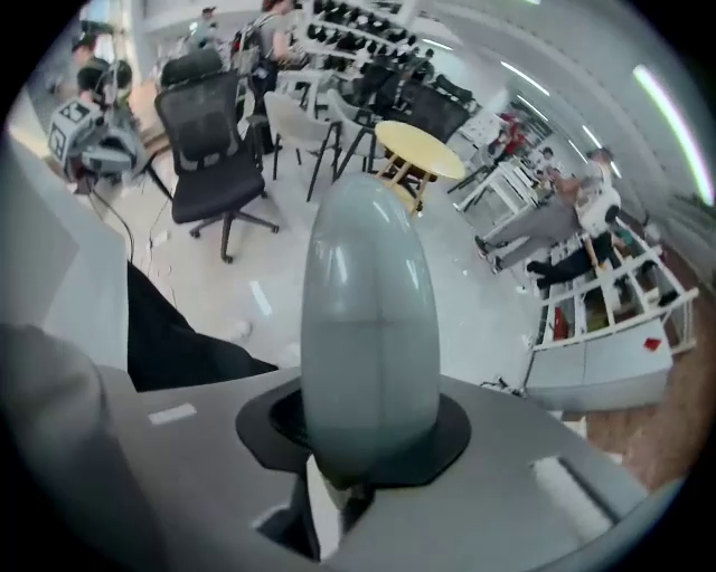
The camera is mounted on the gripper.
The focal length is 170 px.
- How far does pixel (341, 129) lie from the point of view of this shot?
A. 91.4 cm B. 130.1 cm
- A.
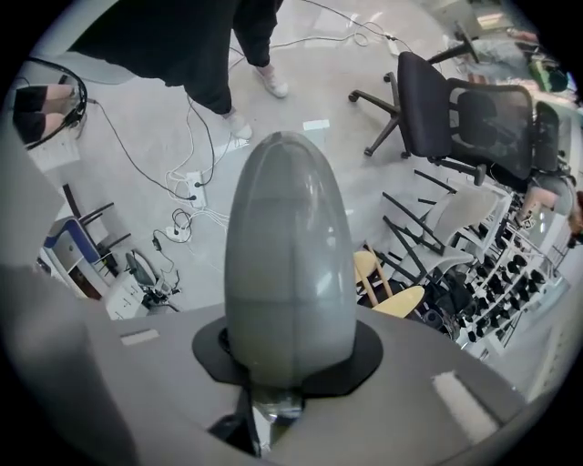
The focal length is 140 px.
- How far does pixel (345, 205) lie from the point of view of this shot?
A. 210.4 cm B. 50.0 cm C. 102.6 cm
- C.
